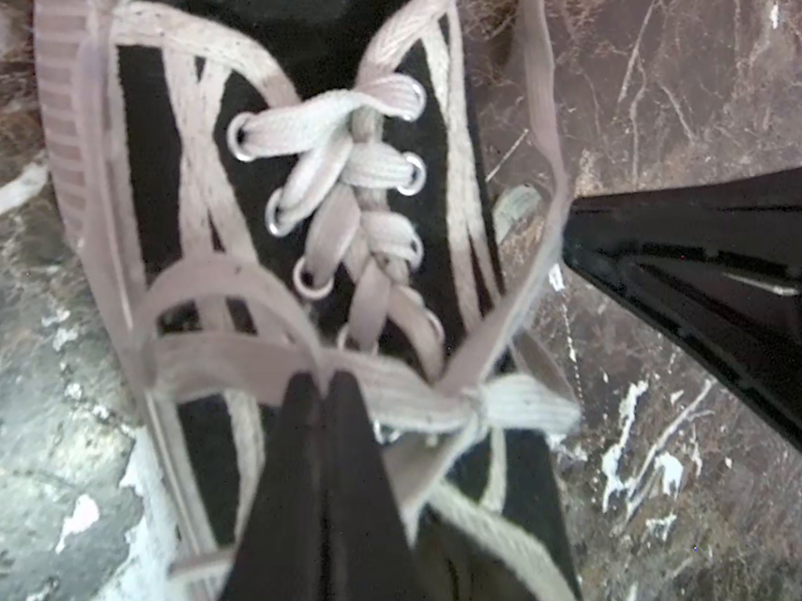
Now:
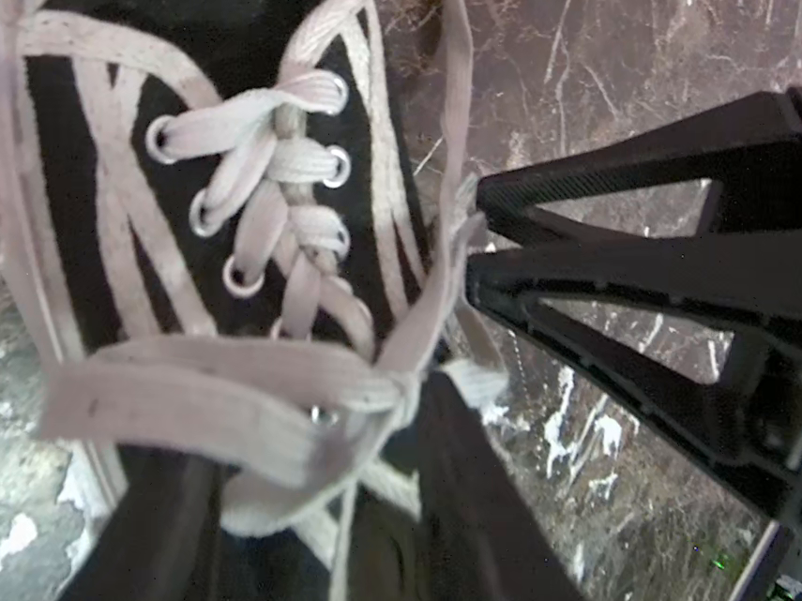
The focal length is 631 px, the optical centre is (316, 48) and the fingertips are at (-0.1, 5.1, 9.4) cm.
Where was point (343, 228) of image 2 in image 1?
[416, 237]
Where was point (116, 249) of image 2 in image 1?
[196, 242]
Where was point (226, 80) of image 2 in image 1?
[306, 80]
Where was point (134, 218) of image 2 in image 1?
[214, 213]
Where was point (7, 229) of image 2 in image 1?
[90, 214]
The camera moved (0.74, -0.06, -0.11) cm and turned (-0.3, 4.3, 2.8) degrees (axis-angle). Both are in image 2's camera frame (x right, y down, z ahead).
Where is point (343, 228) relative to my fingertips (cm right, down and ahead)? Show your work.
Match in image 1: (416, 237)
Lens distortion: small
Without the rotation = (416, 237) rotated by (0.3, -4.3, -2.8) degrees = (377, 228)
Shift in x = 377 - 343 = 34 px
Pixels from centre = 377 - 316 = 61 px
Depth = (focal length × move right - pixels from centre × move ahead) / shift = (631 × 0.74 - 61 × (-0.11)) / 34 = (466.94 - (-6.71)) / 34 = 473.65 / 34 = 13.9 cm
Right of the camera ≈ 0.6 cm
Down from the camera ≈ 3.7 cm
From the fingertips = (right, down, depth) - fingertips = (0.6, 3.7, 13.9) - (-0.1, 5.1, 9.4) = (0.7, -1.4, 4.5) cm
Between the fingers? no
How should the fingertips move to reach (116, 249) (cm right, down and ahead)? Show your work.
Match in image 1: (196, 242)
Lens distortion: small
Without the rotation = (196, 242) rotated by (0.3, -4.3, -2.8) degrees = (156, 248)
Shift in x = 156 - 116 = 40 px
Pixels from centre = 156 - 316 = -160 px
Depth = (focal length × move right - pixels from centre × move ahead) / shift = (631 × 0.74 - (-160) × (-0.11)) / 40 = (466.94 - 17.6) / 40 = 449.34 / 40 = 11.2 cm
Right of the camera ≈ -3.5 cm
Down from the camera ≈ 3.3 cm
From the fingertips = (right, down, depth) - fingertips = (-3.5, 3.3, 11.2) - (-0.1, 5.1, 9.4) = (-3.4, -1.8, 1.8) cm
Between the fingers? no
